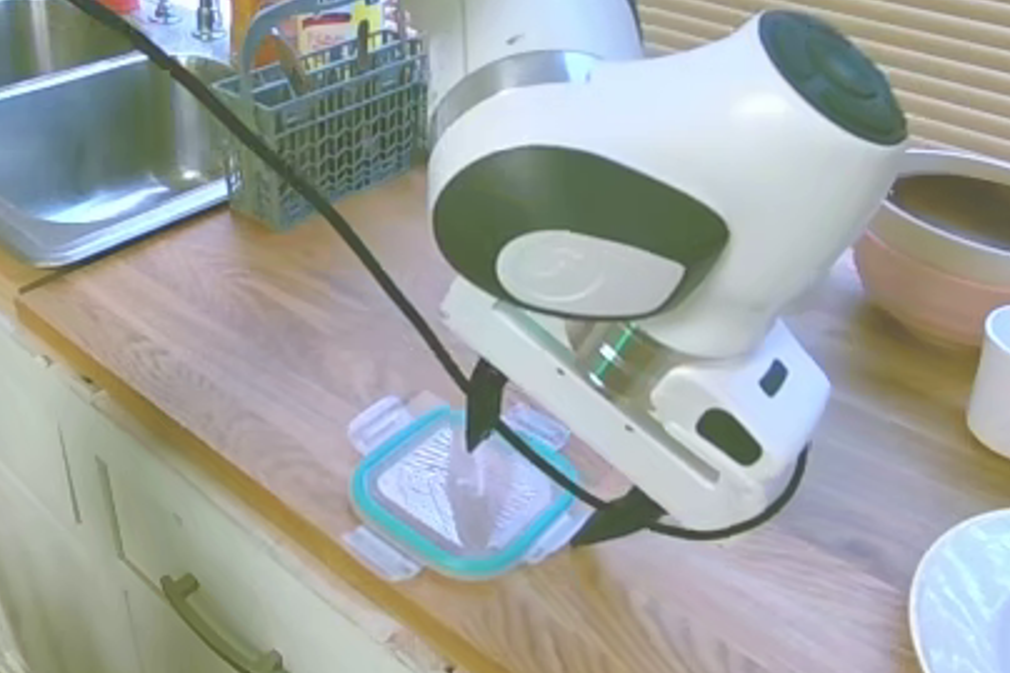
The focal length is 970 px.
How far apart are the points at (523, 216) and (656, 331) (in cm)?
11.1
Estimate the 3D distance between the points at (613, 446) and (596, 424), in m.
0.01
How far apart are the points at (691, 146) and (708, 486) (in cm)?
20.9
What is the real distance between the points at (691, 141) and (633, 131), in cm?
2.1
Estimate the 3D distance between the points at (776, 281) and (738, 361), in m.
0.06
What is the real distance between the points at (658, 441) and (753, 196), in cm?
17.7
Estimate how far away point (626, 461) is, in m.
0.51
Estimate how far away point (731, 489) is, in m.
0.47
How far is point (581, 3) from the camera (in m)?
0.39
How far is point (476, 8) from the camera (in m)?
0.40
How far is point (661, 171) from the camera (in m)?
0.35
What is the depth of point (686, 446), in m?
0.48
